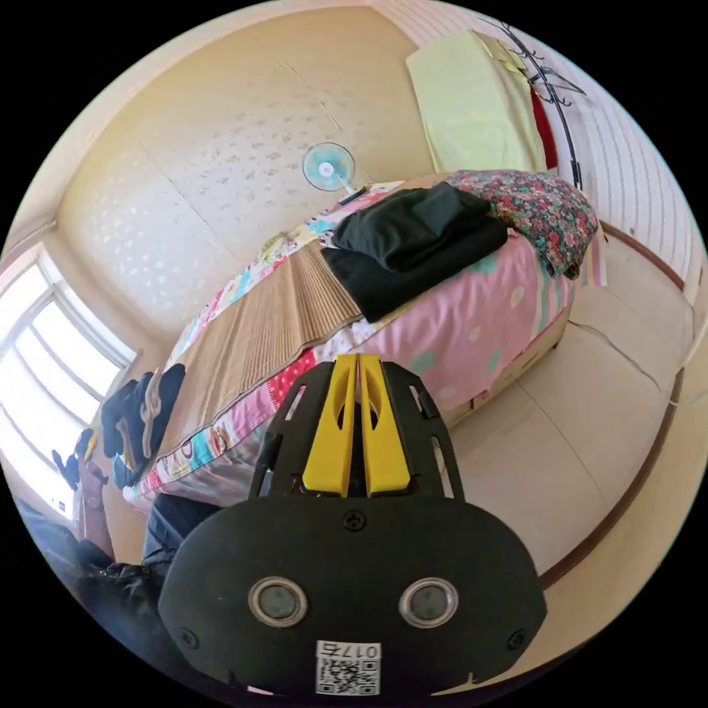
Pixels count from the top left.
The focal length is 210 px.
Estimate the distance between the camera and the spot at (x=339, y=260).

525 millimetres

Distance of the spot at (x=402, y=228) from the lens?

352 millimetres

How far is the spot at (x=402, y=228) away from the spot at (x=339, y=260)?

220 millimetres

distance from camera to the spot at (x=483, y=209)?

308 millimetres

